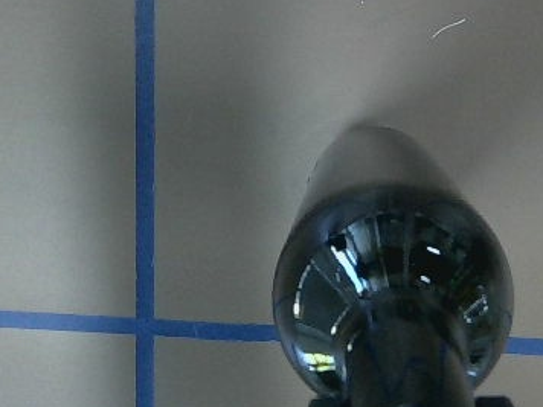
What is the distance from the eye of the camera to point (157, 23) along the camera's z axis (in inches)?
14.47

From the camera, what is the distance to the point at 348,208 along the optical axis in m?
0.20

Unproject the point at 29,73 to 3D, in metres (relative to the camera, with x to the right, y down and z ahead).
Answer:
(-0.125, -0.068, 0.383)

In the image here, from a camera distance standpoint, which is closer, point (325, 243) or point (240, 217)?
point (325, 243)

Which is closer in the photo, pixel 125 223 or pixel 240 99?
pixel 240 99

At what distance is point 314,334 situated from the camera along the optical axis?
0.19 m

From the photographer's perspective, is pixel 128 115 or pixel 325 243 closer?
pixel 325 243

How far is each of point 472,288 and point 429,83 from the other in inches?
7.33

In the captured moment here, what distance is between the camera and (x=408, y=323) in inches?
6.45

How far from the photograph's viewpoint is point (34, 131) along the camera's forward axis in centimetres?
39.0

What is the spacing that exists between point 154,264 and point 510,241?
7.62 inches

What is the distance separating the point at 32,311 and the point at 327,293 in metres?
0.27

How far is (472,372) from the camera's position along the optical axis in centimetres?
19.2

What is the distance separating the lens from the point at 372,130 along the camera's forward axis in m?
0.36

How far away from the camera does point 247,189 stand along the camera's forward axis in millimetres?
381

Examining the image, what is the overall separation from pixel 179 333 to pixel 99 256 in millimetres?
60

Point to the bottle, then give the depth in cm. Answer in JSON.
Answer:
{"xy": [392, 275], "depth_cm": 18.4}

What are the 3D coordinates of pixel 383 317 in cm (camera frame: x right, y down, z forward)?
(2.7, 2.8, 16.9)
